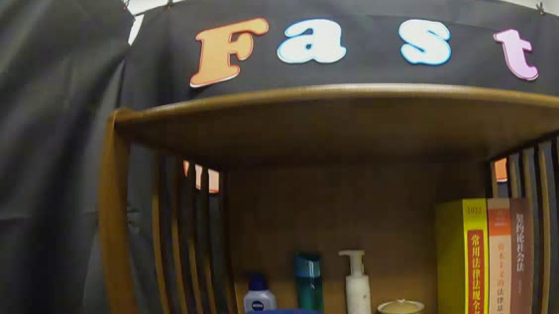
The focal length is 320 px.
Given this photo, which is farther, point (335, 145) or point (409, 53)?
point (409, 53)

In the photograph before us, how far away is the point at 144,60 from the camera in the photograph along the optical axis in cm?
126.8

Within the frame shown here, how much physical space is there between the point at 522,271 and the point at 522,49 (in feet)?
4.21

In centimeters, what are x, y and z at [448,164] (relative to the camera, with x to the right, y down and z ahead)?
(36.0, 0.9, 63.5)

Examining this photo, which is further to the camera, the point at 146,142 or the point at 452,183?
the point at 452,183

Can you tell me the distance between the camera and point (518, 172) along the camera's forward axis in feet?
1.65

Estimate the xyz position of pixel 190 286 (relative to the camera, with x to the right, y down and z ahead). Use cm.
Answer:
(-16.1, 23.0, 48.9)

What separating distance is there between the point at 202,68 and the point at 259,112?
939mm

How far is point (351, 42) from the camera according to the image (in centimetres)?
117.0

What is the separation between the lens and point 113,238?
0.35 metres

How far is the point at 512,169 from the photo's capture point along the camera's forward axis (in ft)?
1.67

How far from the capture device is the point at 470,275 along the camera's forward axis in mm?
406

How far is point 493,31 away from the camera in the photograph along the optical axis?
3.781ft

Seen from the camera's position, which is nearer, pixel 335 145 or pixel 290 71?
pixel 335 145

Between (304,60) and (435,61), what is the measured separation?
492 mm

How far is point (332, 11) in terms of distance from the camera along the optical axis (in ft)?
4.06

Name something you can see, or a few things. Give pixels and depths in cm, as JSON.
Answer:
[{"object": "teal bottle", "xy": [308, 281], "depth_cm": 57.6}, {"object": "small blue-capped bottle", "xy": [259, 293], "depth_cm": 58.9}, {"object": "white pump bottle", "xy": [357, 293], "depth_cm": 55.4}]

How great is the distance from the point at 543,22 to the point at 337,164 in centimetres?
155.4
